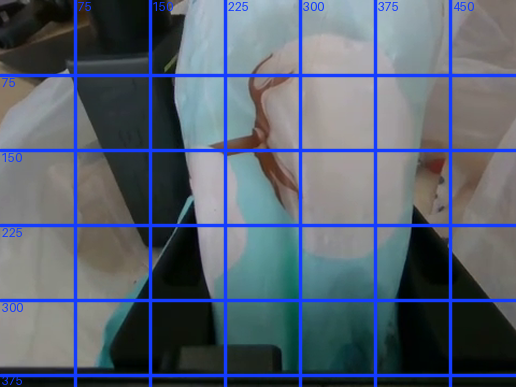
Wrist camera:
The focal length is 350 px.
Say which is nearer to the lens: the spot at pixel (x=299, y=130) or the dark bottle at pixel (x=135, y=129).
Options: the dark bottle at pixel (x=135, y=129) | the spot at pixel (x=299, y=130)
the spot at pixel (x=299, y=130)
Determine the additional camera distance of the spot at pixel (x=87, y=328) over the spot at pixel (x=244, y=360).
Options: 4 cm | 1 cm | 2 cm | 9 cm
9 cm
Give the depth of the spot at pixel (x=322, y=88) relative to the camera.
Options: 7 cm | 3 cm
7 cm
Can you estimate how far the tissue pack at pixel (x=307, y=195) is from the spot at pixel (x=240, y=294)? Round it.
3 cm.
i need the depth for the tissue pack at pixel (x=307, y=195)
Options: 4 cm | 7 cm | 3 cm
7 cm
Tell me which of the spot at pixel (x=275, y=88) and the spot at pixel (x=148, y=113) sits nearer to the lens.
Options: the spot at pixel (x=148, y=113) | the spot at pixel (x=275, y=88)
the spot at pixel (x=275, y=88)
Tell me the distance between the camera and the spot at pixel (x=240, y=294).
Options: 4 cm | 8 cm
8 cm
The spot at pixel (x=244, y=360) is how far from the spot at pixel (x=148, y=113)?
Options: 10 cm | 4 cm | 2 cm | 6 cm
10 cm
